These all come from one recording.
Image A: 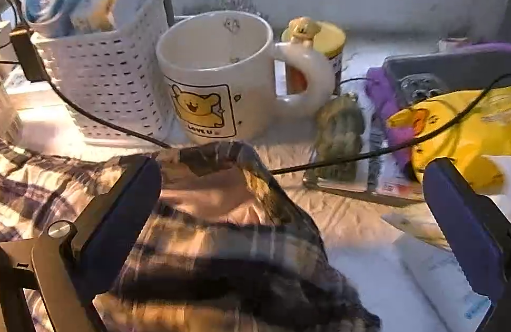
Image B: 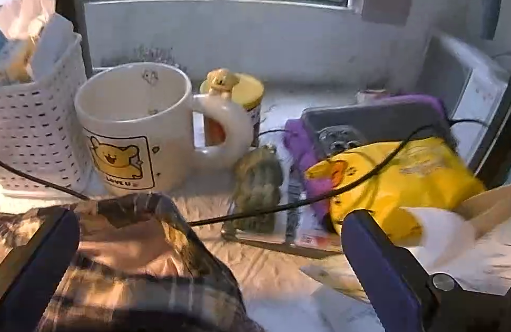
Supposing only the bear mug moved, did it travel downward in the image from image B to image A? no
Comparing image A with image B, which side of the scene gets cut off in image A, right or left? right
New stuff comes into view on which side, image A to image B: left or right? right
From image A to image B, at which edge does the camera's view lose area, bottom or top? bottom
